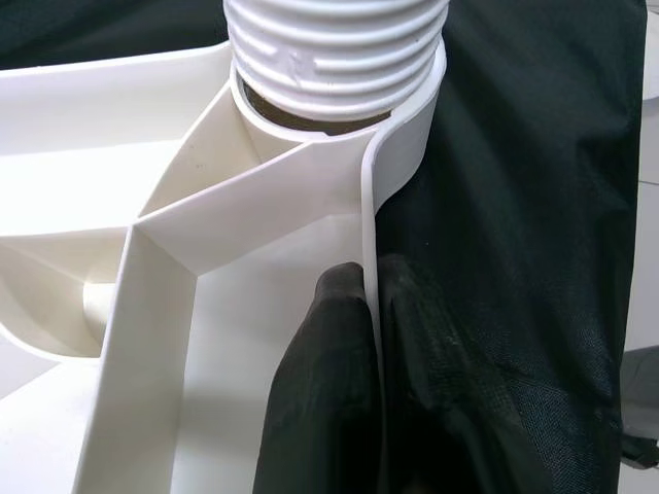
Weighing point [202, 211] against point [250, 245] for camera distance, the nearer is point [202, 211].
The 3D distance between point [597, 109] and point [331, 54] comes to 4.2 inches.
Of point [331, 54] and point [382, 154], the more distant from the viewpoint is point [382, 154].
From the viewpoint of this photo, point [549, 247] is 4.7 inches away.
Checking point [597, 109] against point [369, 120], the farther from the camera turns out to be point [597, 109].
